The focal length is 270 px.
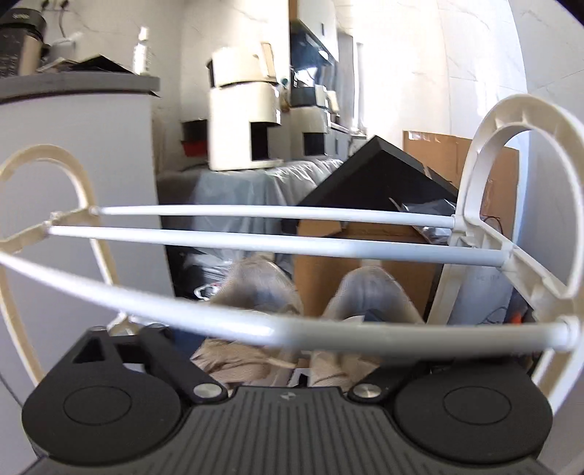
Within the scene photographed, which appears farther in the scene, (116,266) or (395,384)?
(116,266)

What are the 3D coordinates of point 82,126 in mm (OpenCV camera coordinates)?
(-382, -222, 354)

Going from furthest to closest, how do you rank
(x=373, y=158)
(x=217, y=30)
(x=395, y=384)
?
1. (x=217, y=30)
2. (x=373, y=158)
3. (x=395, y=384)

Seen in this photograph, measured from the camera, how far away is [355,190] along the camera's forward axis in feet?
1.874

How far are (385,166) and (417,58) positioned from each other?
2.056ft

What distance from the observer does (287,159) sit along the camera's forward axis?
3.308 feet

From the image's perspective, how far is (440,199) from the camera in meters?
0.618

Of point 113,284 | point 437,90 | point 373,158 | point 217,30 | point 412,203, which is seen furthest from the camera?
point 217,30

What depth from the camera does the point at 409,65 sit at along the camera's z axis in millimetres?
744

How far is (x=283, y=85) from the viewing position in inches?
37.26

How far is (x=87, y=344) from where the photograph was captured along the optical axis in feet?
0.224

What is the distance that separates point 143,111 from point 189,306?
0.587 meters

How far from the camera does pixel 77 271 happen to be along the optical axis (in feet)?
1.293

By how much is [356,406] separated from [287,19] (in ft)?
3.999

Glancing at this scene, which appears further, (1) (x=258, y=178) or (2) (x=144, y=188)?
(1) (x=258, y=178)

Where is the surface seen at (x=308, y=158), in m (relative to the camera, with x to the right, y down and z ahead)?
(0.088, -0.402, 1.185)

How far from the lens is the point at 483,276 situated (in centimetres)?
49.4

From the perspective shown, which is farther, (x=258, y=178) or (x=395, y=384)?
(x=258, y=178)

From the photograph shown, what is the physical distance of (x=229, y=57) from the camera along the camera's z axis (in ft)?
1.946

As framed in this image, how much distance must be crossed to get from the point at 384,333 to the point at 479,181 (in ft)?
0.561

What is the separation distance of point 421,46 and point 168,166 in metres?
1.074

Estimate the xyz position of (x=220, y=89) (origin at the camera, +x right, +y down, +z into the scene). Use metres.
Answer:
(-0.193, -0.442, 0.652)

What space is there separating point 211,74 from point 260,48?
16.2 centimetres
